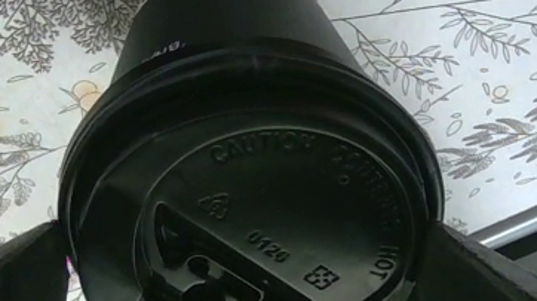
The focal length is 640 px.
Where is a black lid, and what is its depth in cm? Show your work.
Location: (252, 186)
Opposite edges: (69, 233), (439, 195)
Apparent size = √((439 - 69)² + (233 - 195)²) = 372 px
Actual size ≈ 7.9 cm
Distance from the camera = focal length × actual size / apparent size = 640 × 7.9 / 372 = 13.6 cm
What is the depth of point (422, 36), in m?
0.247
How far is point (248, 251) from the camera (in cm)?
14.0
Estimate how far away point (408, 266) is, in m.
0.143
